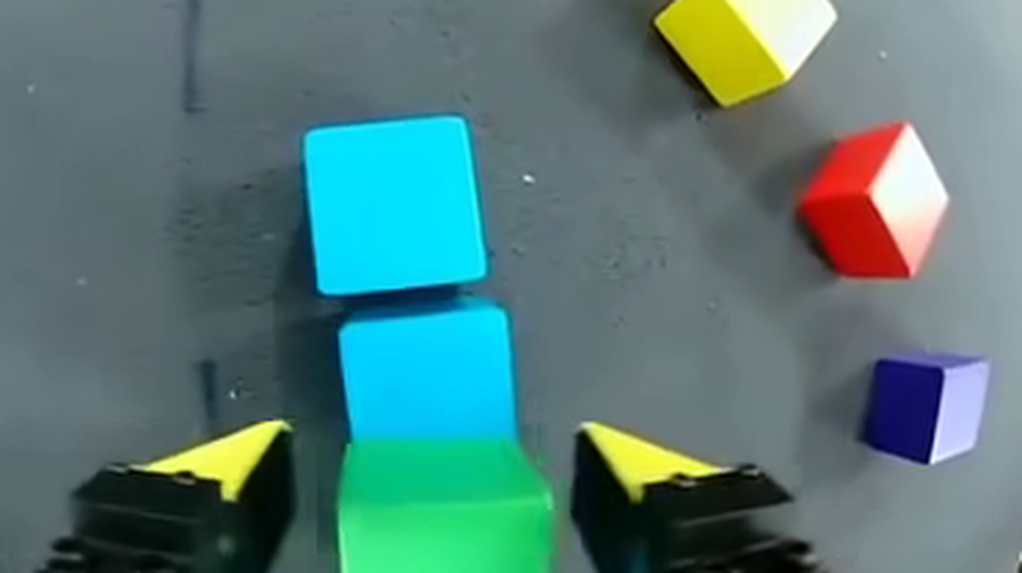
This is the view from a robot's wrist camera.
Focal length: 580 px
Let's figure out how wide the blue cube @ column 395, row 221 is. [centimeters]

3.0 centimetres

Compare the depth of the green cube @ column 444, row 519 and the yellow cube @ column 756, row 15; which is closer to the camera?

The green cube

